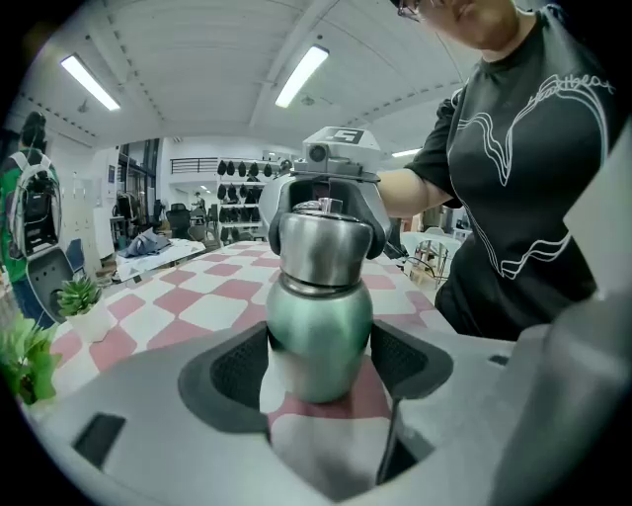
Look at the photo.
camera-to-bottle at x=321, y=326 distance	64 mm
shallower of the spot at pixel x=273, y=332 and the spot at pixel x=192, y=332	the spot at pixel x=273, y=332
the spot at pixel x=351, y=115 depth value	2292 mm
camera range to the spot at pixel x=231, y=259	392 mm
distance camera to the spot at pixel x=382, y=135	2945 mm
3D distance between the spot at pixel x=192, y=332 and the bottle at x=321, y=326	185 mm
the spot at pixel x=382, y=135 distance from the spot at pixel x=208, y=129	3952 mm
